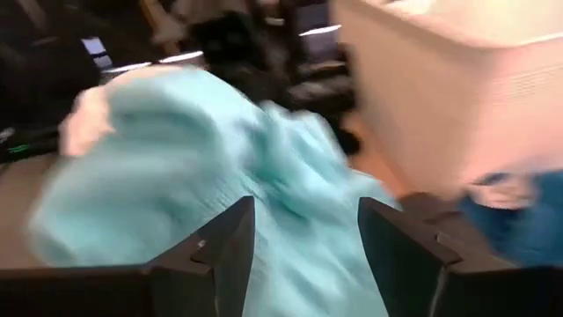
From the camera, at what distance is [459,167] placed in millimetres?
290

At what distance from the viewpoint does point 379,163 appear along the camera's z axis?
0.437 m

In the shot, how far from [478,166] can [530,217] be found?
63 millimetres

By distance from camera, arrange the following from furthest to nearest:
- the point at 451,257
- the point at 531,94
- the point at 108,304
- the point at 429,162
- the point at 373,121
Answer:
the point at 373,121
the point at 429,162
the point at 531,94
the point at 451,257
the point at 108,304

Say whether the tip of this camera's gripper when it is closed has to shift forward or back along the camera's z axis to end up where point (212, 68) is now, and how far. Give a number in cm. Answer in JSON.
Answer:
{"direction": "forward", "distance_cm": 13.6}

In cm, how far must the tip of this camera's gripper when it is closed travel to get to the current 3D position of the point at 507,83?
21.5

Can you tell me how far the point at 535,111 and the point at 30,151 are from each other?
82.6 cm

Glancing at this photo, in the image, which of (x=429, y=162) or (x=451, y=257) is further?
(x=429, y=162)

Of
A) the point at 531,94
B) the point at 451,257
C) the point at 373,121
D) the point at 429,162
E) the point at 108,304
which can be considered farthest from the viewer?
the point at 373,121

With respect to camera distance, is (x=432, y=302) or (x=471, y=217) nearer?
(x=432, y=302)

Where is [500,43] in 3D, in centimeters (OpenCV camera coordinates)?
(15.4, -8.3, 20.0)

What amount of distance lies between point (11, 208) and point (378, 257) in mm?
605

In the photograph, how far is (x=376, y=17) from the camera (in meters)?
0.337

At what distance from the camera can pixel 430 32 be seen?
0.254m

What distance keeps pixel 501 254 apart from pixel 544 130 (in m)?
0.127

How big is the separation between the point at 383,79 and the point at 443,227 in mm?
201

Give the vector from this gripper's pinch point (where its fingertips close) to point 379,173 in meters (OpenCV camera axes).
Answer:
(0.131, 0.001, 0.311)

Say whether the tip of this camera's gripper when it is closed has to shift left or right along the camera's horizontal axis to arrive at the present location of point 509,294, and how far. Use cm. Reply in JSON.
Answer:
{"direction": "right", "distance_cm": 2.5}

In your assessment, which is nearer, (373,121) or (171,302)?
(171,302)

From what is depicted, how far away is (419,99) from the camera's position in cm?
31.2

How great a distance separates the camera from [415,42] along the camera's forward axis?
282 millimetres

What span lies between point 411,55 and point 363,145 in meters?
0.193

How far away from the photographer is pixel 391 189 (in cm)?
39.5

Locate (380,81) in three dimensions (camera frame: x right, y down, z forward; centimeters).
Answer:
(13.1, -10.6, 38.6)

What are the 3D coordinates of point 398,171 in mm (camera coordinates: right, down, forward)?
(170, 17, 419)

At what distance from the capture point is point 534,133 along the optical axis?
274 millimetres

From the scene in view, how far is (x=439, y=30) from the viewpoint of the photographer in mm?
242
